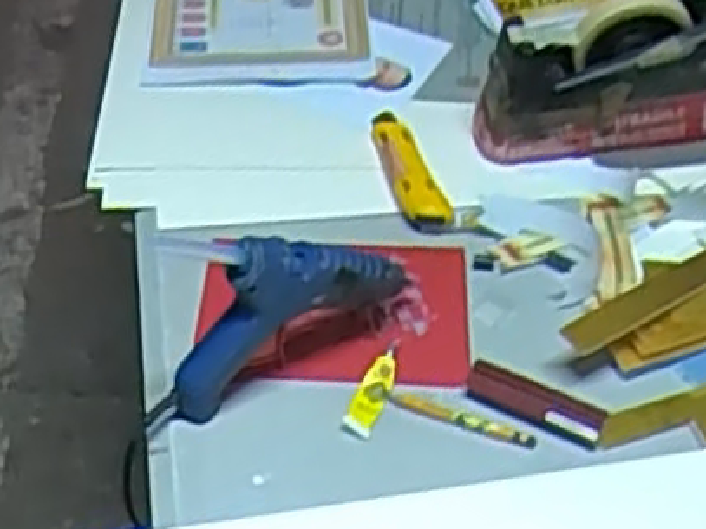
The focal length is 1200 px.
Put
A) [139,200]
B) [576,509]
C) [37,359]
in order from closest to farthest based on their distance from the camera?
[576,509] < [139,200] < [37,359]

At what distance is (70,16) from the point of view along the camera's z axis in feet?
7.65

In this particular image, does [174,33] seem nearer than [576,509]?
No

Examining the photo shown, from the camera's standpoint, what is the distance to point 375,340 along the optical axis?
0.87 metres

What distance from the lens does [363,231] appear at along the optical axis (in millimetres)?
978

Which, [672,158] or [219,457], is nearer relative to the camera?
[219,457]

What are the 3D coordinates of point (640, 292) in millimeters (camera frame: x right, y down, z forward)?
(201, 19, 869)

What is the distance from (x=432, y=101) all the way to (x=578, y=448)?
38.3 cm

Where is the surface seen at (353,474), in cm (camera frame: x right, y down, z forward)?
(-0.1, 13.7, 79.7)

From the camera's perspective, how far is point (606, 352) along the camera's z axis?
0.85 m

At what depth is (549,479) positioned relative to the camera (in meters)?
0.79

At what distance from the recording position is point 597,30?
0.96 m

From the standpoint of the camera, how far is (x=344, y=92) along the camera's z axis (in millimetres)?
1078

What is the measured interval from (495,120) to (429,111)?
85 millimetres

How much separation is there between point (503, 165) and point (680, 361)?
0.776 feet

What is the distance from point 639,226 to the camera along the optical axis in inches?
38.31

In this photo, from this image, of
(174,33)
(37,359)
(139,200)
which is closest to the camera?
(139,200)

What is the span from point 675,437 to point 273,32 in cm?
59.0

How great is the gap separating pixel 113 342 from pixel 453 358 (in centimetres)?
97.6

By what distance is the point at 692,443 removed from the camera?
81.5 centimetres

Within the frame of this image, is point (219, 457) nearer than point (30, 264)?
Yes

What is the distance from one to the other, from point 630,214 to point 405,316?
0.22 meters

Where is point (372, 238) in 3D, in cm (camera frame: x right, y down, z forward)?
(1.5, -2.1, 97.9)
